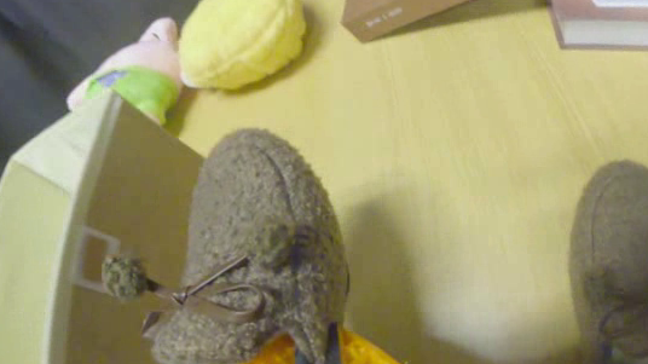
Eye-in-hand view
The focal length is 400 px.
Estimate the distance from the camera to the yellow shell-shaped toy @ (243, 29). Report lengths in inches. Roughly is fine. Use a full sentence. The yellow shell-shaped toy @ (243, 29) lies at roughly 15 inches from the camera.
Between the spot at (394, 133) and the yellow shell-shaped toy @ (243, 29), how far is it? Report lengths in inches. Roughly is fine. Use a full sentence. Going straight from the yellow shell-shaped toy @ (243, 29) to the spot at (394, 133) covers 8 inches.
Which is the closer of the two, the wooden table @ (484, 117) or the pale cream storage box @ (73, 277)? Use a full sentence. When the wooden table @ (484, 117) and the pale cream storage box @ (73, 277) are compared by distance to the camera, the closer is the pale cream storage box.
How far is the spot at (138, 71) from where the picture was taken? Report lengths in inches. Roughly is fine. Use a full sentence. The depth of the spot at (138, 71) is 18 inches.
Give the depth of the spot at (544, 94) relative to the camera. Report lengths in inches. Roughly is fine. Use a full sentence. Measured from the camera, the spot at (544, 94) is 11 inches away.
Range to the spot at (82, 79)? Report lengths in inches. Roughly is fine. Use a full sentence. Measured from the camera, the spot at (82, 79) is 32 inches away.
If I'm looking through this camera, how far away is the spot at (504, 11)? Report lengths in inches. Roughly is fine. Use a full sentence. The range from the camera to the spot at (504, 11) is 13 inches.
Give the depth of the spot at (246, 315) relative to the camera. Report lengths in inches. Roughly is fine. Use a full sentence. The range from the camera to the spot at (246, 315) is 5 inches.
